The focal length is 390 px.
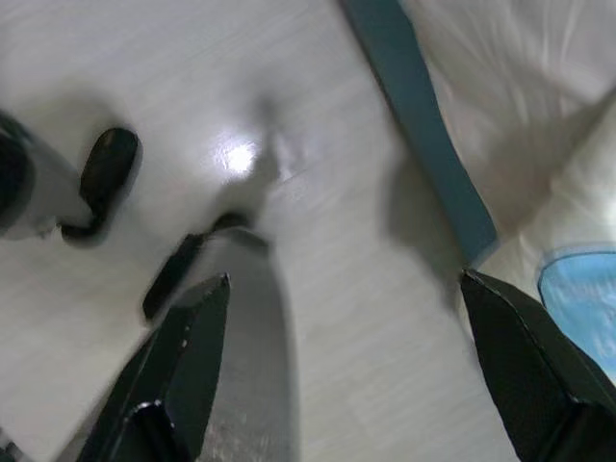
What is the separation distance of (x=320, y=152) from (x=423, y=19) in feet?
1.099

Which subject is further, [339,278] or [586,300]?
[339,278]

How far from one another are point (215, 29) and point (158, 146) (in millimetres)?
186

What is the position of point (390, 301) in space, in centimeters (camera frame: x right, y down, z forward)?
(14.8, 13.9, 70.5)

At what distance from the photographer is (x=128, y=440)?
0.064 metres

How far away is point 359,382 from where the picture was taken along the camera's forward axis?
0.746 metres

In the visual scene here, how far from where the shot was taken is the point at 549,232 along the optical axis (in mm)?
216

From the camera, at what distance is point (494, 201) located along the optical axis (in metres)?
0.306

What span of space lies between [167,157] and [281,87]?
0.199 m

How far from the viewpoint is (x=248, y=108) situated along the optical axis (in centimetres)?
58.1

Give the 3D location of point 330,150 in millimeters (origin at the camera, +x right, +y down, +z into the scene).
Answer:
(35, -116, 612)

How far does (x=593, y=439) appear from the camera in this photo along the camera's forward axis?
67mm

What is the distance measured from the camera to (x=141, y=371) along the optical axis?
7.1 centimetres

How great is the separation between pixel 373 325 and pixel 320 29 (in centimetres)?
50.1

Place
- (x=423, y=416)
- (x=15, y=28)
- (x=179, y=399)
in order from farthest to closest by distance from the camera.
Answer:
(x=423, y=416)
(x=15, y=28)
(x=179, y=399)

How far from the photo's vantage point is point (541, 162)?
9.63 inches

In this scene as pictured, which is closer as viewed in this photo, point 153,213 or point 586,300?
point 586,300

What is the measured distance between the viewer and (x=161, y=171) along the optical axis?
58.8 centimetres

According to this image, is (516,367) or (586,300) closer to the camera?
(516,367)

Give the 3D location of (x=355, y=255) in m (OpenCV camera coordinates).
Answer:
(0.080, 0.052, 0.663)

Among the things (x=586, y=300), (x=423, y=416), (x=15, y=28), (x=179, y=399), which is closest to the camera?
(x=179, y=399)

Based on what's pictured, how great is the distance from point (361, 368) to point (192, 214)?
0.422 m

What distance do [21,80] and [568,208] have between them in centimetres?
64.8
